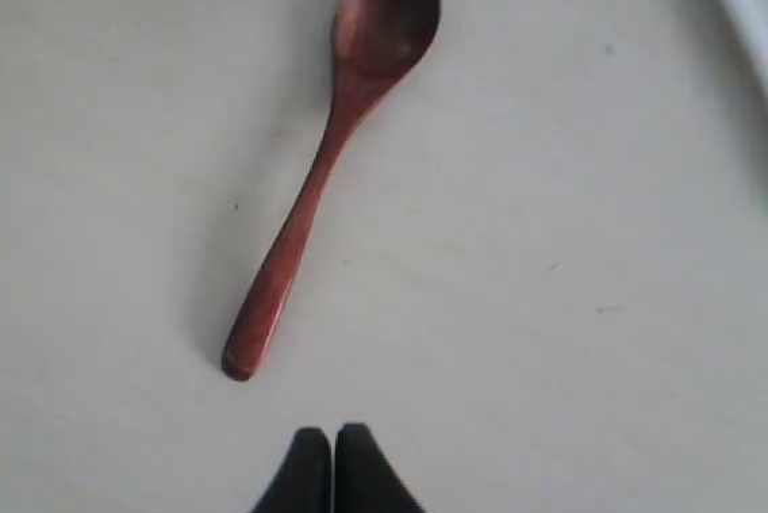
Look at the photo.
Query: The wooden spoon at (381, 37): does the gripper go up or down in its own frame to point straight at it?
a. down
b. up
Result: b. up
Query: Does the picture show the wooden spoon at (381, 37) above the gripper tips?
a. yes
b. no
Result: a. yes
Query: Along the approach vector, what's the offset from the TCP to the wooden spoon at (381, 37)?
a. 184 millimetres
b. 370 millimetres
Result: a. 184 millimetres
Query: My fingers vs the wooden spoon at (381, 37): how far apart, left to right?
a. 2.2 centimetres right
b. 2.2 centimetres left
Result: a. 2.2 centimetres right
